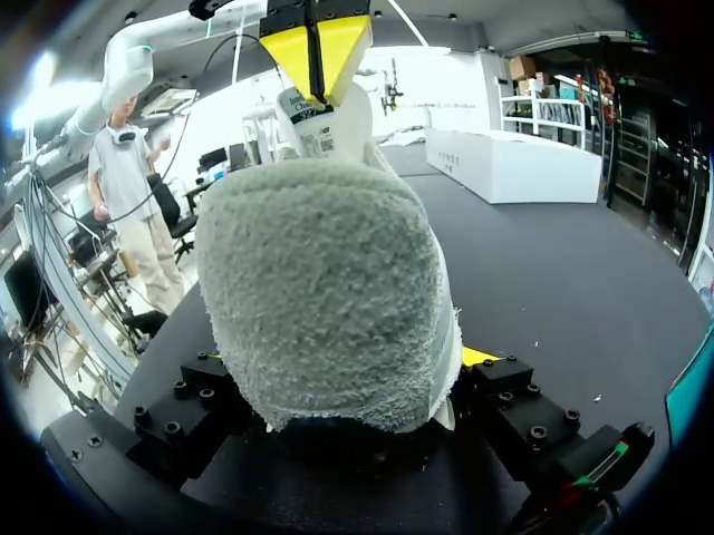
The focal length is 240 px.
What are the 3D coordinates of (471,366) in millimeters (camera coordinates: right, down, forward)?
(42, 38, 75)

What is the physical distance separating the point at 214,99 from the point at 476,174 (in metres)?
5.106

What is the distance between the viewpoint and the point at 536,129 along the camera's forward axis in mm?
2552

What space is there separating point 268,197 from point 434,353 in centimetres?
5.6

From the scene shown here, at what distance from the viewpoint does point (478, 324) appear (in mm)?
138

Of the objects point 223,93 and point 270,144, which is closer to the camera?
point 270,144

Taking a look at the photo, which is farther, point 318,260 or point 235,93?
point 235,93

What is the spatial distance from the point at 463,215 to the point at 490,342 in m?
0.202

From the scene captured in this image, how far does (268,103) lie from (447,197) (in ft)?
5.866

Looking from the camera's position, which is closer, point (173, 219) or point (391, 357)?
point (391, 357)

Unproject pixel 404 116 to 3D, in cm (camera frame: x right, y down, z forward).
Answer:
(73.7, -237.9, 325.9)

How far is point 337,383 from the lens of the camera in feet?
0.167

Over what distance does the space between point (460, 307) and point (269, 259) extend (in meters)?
0.145

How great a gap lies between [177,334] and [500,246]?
32.7 cm

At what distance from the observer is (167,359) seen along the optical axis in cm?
14.0

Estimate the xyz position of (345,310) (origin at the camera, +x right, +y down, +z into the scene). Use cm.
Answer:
(-0.3, 1.0, 4.9)

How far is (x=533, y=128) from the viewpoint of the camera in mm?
2586

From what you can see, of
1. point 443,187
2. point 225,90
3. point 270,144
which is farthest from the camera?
point 225,90

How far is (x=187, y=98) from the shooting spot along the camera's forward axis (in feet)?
8.950

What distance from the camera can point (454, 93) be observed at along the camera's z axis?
3.071 m

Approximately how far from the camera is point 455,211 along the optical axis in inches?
11.74

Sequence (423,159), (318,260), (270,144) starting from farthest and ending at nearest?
(270,144)
(423,159)
(318,260)

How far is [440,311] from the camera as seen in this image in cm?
6.1
